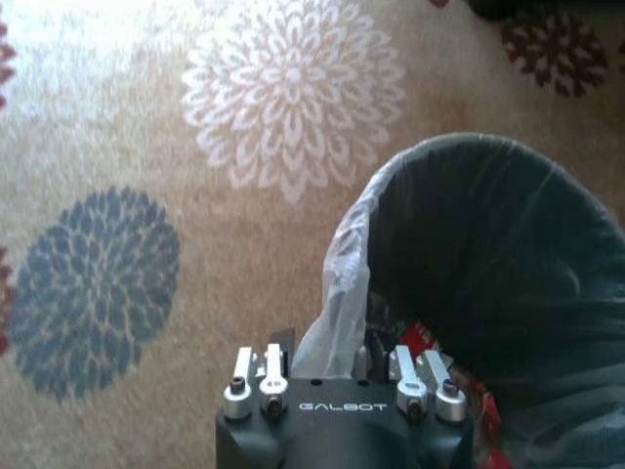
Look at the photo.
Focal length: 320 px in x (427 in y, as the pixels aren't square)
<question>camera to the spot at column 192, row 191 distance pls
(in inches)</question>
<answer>Close to 23.0 inches.</answer>
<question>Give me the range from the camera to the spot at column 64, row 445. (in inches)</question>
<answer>The depth is 17.4 inches.</answer>
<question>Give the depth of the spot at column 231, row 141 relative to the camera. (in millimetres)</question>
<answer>Roughly 620 millimetres.</answer>
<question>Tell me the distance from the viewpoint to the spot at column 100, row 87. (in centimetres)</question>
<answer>Around 64.6 centimetres.</answer>
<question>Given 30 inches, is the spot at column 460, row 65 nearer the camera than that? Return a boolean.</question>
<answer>True</answer>
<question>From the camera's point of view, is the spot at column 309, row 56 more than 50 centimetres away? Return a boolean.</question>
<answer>True</answer>
